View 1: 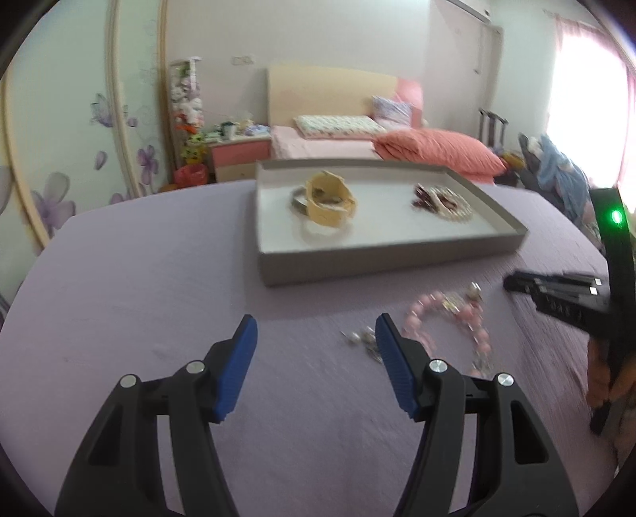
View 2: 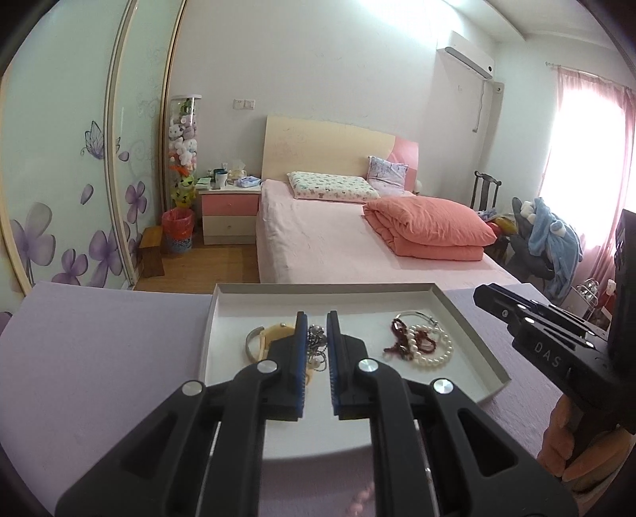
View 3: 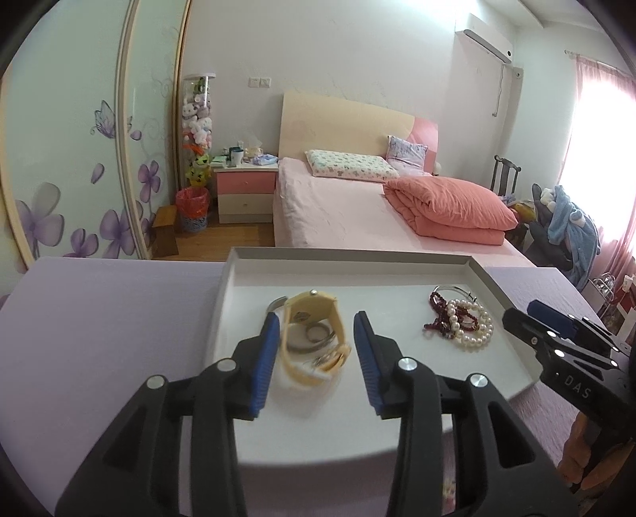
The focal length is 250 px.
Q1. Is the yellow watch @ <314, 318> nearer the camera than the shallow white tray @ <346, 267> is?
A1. yes

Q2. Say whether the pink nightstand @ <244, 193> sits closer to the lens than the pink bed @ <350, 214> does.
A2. no

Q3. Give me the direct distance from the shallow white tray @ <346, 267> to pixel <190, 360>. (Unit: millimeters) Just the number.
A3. 192

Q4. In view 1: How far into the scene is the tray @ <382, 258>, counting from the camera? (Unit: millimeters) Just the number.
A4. 192

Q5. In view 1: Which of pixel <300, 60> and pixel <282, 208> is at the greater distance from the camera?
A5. pixel <300, 60>

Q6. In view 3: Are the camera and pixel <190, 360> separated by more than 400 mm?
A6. no

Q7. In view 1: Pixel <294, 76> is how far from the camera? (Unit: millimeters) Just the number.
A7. 1575

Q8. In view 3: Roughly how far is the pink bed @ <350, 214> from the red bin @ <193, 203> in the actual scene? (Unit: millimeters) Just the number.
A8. 1094

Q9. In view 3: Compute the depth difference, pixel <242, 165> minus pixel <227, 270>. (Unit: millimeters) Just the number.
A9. 1381

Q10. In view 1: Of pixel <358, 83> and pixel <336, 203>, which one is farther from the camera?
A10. pixel <358, 83>

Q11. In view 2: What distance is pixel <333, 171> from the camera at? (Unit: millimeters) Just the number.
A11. 2025

